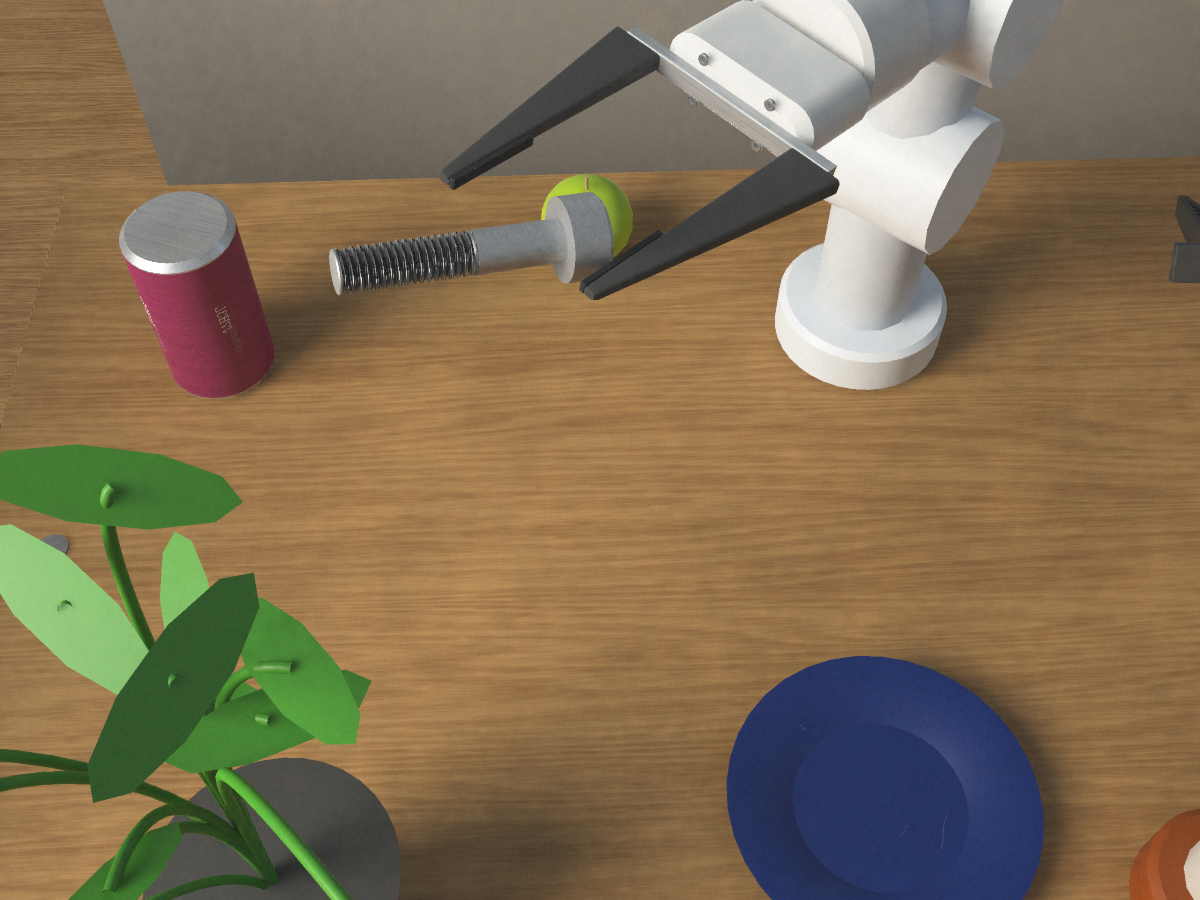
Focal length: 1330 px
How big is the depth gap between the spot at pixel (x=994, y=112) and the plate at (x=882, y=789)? By about 525 millimetres.
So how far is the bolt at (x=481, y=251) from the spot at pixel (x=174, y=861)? approx 309 millimetres
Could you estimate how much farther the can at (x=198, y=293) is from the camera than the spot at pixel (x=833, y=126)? About 242 millimetres further away.
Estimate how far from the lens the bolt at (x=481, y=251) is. It's 448 millimetres away.
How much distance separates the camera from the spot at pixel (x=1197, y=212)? 674 millimetres from the camera.
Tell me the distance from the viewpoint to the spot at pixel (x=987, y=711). It's 704 millimetres away.
